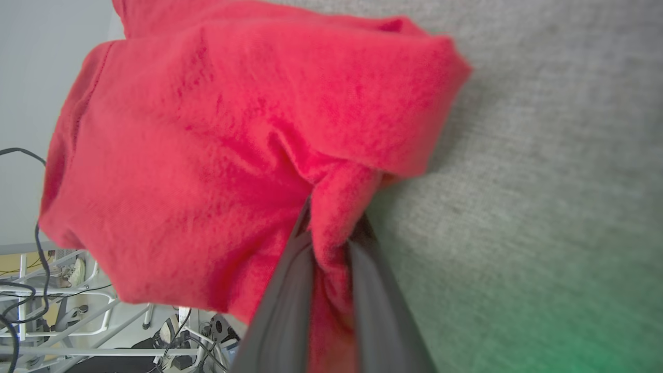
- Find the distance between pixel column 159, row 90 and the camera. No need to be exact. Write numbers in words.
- one hundred twenty-four millimetres
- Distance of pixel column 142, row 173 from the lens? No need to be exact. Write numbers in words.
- one hundred twenty-seven millimetres
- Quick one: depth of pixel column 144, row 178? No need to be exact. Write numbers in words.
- one hundred twenty-five millimetres
